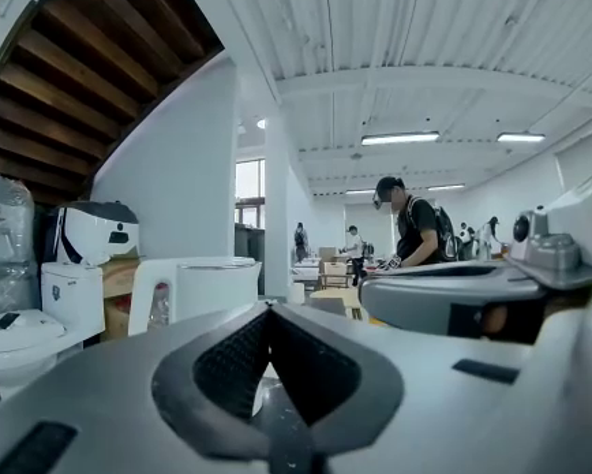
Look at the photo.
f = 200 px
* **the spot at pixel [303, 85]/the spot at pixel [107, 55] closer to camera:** the spot at pixel [107, 55]
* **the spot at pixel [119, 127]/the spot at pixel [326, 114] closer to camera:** the spot at pixel [119, 127]
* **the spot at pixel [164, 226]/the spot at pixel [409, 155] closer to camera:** the spot at pixel [164, 226]
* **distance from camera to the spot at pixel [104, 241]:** 102 centimetres
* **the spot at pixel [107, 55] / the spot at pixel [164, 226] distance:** 138 centimetres
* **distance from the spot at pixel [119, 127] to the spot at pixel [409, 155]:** 454 centimetres
